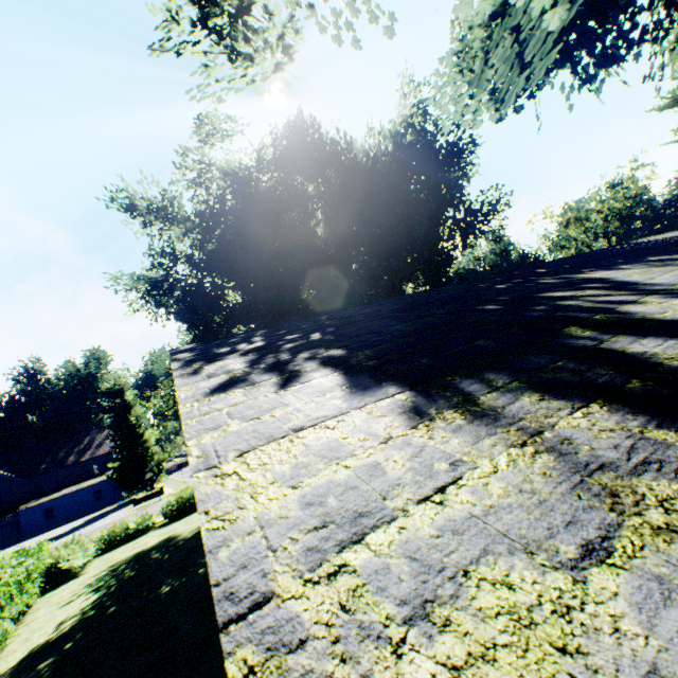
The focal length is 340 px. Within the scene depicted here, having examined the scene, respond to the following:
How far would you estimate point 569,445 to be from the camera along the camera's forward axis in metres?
1.04

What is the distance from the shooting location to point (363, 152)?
19516 millimetres

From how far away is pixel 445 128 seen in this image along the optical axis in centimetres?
957

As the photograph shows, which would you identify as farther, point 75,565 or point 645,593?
point 75,565

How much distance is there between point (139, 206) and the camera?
2170cm

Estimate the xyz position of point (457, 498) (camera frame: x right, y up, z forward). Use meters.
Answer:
(0.31, -0.42, 0.90)

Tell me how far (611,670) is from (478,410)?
934 millimetres

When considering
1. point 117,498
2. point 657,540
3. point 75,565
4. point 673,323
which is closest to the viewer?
point 657,540

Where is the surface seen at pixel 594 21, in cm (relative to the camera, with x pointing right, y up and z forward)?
(599, 743, 793)

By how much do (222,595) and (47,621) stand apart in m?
17.9

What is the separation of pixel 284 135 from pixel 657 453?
962 inches

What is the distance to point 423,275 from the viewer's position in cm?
2722

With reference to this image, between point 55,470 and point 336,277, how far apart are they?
51.0 metres

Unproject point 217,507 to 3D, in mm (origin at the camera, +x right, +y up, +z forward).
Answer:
(-381, -531, 1064)

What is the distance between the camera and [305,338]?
4.30 metres

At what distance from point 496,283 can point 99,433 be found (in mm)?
64300

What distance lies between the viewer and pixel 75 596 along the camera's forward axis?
44.5 ft

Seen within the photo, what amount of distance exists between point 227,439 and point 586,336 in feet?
7.16

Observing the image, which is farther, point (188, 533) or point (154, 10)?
point (188, 533)

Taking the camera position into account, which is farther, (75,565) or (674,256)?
(75,565)

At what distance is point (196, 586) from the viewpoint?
10.6m

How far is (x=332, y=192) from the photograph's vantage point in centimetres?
2284

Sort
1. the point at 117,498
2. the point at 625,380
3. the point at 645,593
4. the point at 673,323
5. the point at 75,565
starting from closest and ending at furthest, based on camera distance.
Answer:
the point at 645,593 < the point at 625,380 < the point at 673,323 < the point at 75,565 < the point at 117,498
